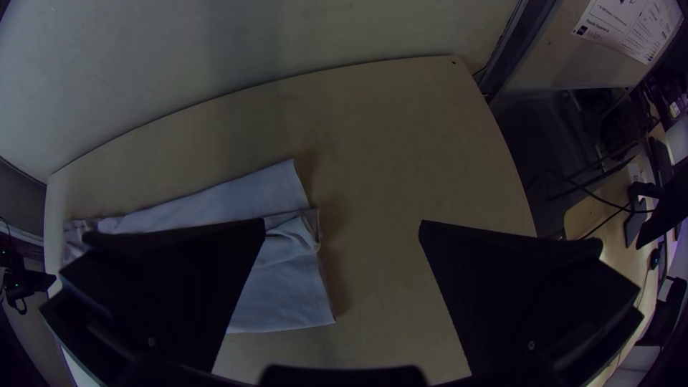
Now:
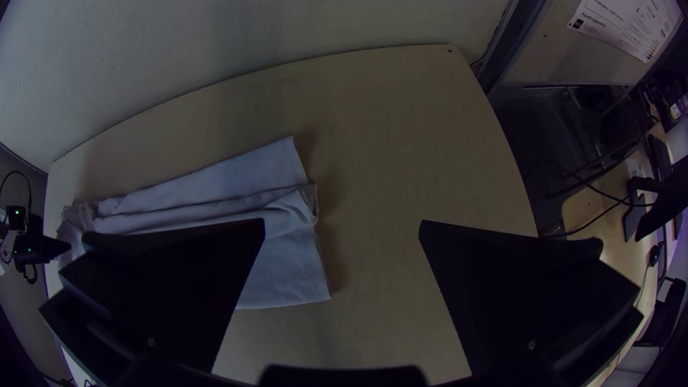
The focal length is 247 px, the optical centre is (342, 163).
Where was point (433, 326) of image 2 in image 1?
[436, 345]
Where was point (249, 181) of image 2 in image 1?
[250, 205]
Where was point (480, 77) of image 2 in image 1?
[483, 86]
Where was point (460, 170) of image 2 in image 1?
[465, 190]
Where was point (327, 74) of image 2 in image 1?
[327, 90]
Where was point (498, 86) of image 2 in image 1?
[501, 94]
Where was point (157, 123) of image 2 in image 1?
[153, 141]
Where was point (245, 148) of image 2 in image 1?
[244, 170]
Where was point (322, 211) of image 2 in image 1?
[325, 236]
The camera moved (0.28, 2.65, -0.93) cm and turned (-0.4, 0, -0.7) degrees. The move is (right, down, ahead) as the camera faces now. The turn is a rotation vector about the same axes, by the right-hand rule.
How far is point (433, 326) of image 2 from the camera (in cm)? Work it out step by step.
Same point in image 1: (436, 345)
Lens distortion: too large to triangulate
Depth ≈ 23.6 cm
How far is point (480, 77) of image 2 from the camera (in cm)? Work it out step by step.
Same point in image 1: (483, 86)
Lens distortion: too large to triangulate
Depth ≈ 51.3 cm
